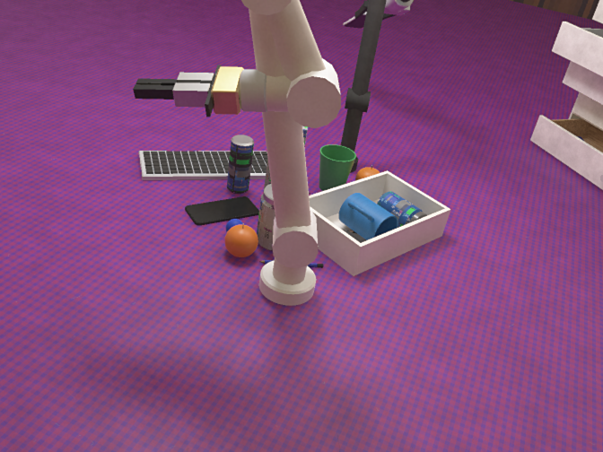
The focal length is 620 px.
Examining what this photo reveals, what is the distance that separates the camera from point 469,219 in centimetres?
153.6

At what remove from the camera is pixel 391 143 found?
1.849 m

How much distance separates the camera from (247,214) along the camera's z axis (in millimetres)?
1389

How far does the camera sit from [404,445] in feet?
3.052

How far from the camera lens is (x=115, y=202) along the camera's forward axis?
136.7 centimetres

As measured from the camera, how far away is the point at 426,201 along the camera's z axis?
144.5 centimetres

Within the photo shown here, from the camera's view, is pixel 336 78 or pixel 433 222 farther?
pixel 433 222

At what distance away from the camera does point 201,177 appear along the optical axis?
149.6 cm

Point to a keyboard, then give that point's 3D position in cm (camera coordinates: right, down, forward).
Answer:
(195, 165), at (-26.4, -15.0, 152.7)

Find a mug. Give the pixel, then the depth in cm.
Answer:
[366, 217], 130.3 cm

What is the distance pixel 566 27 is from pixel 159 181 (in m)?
1.241

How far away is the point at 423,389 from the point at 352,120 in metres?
0.773

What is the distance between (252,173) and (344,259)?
0.393 meters

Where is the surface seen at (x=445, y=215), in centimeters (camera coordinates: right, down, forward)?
(33.0, -2.4, 140.8)

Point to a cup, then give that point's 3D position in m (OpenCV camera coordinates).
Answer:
[335,169], at (0.081, -0.138, 1.491)

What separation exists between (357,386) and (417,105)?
4.486 feet

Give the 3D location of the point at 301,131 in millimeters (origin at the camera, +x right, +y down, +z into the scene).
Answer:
(1, -155, 1009)

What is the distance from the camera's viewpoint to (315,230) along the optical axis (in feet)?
3.662

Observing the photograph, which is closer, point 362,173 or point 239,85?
point 239,85

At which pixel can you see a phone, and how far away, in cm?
(222, 211), 138.5 cm
